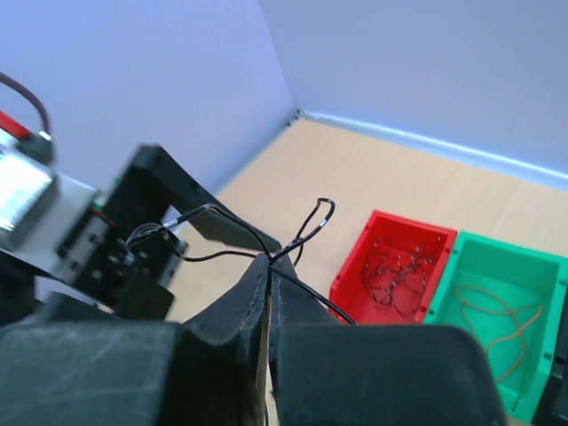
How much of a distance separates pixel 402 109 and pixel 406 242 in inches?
11.73

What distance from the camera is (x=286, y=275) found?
11.1cm

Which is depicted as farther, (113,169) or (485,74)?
(113,169)

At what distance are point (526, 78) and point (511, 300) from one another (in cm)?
31.0

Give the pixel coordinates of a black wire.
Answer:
(331, 210)

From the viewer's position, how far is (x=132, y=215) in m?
0.233

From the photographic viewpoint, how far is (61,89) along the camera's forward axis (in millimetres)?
544

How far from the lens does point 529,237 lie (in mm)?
500

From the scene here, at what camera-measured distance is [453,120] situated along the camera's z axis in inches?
24.34

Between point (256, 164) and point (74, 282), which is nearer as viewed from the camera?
point (74, 282)

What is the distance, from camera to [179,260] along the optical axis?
11.78 inches

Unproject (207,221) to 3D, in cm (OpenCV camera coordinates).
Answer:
(-6.0, 0.4, 27.0)

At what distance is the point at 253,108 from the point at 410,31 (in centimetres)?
38.4

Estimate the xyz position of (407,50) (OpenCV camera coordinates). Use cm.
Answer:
(20.4, -27.6, 58.0)

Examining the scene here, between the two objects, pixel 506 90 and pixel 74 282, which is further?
pixel 506 90

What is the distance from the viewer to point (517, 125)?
547mm

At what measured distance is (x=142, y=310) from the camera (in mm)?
232

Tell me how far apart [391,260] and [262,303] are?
482 mm
